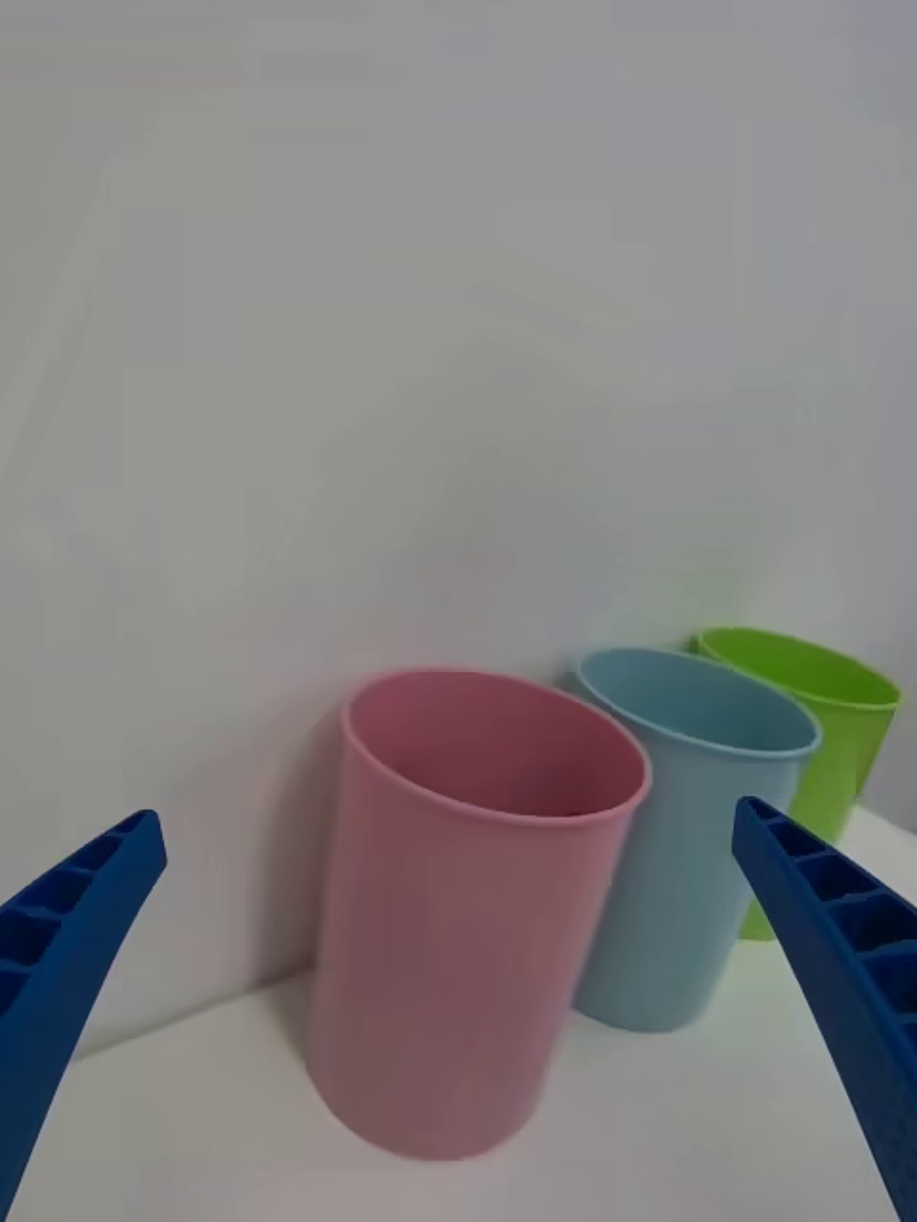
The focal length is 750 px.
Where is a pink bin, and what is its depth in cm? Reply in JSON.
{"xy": [476, 898], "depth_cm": 34.4}
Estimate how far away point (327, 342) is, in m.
0.366
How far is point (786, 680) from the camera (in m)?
0.680
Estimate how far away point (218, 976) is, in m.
0.462
